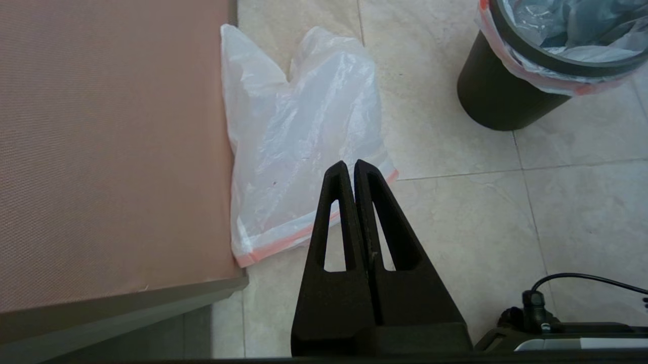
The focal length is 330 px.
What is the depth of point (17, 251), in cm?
19.8
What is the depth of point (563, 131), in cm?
73.2
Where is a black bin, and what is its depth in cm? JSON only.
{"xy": [504, 104], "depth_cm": 64.4}
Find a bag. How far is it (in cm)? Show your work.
Position in the image: (305, 120)
Endpoints: (231, 145), (380, 137)
Size in the image = √((380 − 231)² + (145 − 137)²) = 149 px
Actual size ≈ 26.9 cm
Distance from the camera = focal length × actual size ÷ size in the image = 330 × 26.9 ÷ 149 = 59.6 cm
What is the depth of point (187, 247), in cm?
40.8
